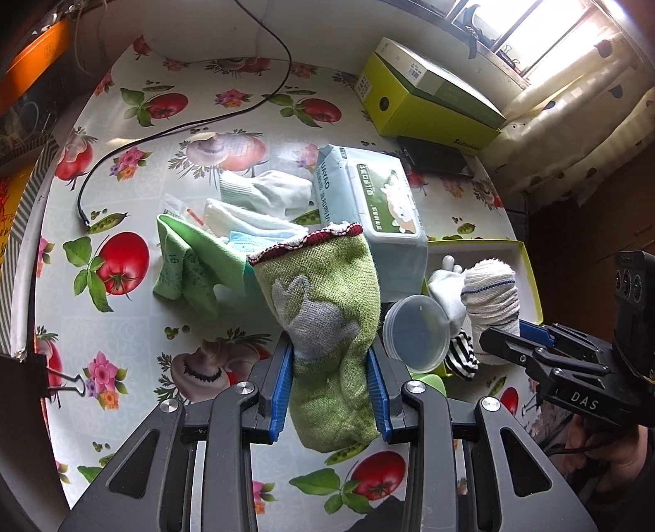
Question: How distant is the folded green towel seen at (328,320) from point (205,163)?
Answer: 0.261 m.

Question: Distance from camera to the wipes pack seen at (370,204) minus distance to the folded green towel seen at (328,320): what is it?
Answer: 0.126 m.

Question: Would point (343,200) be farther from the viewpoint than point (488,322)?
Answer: Yes.

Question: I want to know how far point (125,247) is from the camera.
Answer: 0.202 m.

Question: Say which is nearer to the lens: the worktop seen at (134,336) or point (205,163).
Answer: The worktop seen at (134,336).

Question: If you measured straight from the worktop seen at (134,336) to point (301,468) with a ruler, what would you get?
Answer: 0.205 m.

